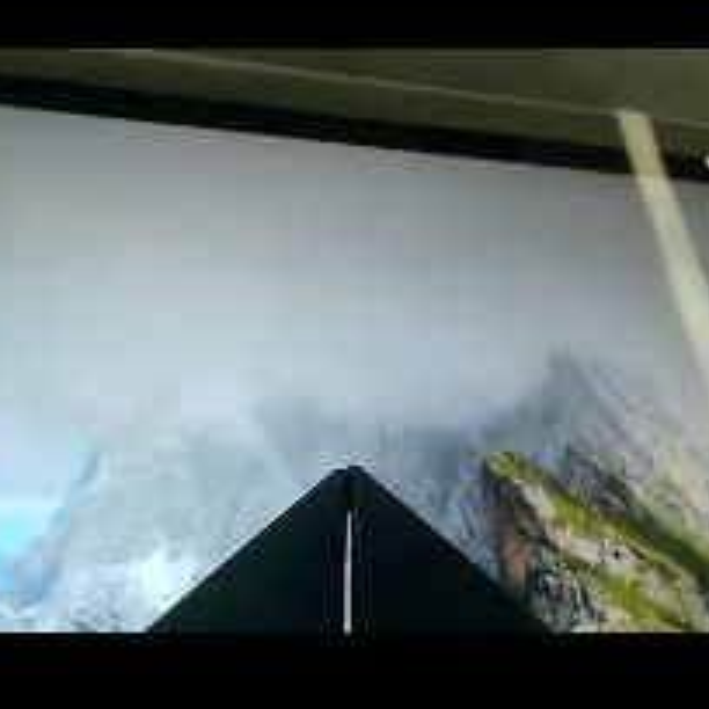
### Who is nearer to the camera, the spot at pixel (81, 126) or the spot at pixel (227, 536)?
the spot at pixel (227, 536)

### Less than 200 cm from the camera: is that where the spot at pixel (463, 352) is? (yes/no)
yes

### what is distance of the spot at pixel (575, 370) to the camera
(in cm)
87.5 cm

